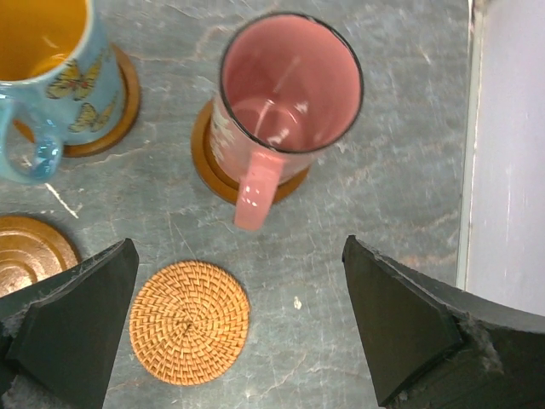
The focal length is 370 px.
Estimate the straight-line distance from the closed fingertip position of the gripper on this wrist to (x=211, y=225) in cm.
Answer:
17.3

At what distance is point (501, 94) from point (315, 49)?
0.262 m

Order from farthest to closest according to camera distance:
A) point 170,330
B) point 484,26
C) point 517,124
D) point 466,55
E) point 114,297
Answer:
1. point 484,26
2. point 466,55
3. point 517,124
4. point 170,330
5. point 114,297

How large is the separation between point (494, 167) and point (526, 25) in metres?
0.141

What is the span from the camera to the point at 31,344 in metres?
0.071

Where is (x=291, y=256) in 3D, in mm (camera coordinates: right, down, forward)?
(16, 46, 329)

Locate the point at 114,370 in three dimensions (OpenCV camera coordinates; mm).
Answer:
(-127, 133, 284)

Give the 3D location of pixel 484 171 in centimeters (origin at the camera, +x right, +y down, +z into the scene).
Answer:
(21.7, -3.4, 39.4)

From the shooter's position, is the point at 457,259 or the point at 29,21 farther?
the point at 457,259

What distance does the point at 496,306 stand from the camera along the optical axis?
0.284 feet

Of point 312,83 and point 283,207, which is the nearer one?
point 312,83

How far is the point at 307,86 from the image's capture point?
0.850 ft

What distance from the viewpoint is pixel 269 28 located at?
219 millimetres

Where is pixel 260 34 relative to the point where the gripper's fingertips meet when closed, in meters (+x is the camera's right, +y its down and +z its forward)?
(0.006, -0.119, 0.071)

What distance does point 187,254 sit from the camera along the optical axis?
310 millimetres

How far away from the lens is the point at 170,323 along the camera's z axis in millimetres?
293

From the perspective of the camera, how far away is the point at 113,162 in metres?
0.307

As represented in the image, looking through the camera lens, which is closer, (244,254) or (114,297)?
(114,297)

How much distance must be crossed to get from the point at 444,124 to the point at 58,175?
366mm

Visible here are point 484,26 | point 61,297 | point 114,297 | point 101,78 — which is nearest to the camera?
point 61,297

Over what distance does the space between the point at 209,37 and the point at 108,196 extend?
6.83 inches

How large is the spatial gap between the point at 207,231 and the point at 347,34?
0.787ft

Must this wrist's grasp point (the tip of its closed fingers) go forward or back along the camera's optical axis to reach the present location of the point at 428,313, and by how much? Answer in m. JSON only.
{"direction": "back", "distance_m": 0.064}

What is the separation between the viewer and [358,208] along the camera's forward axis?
349 mm

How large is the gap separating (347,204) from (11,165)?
26.5 cm

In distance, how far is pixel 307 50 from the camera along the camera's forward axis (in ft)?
0.771

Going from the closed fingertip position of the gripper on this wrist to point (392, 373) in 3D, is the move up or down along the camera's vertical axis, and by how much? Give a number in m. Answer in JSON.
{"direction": "down", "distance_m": 0.030}
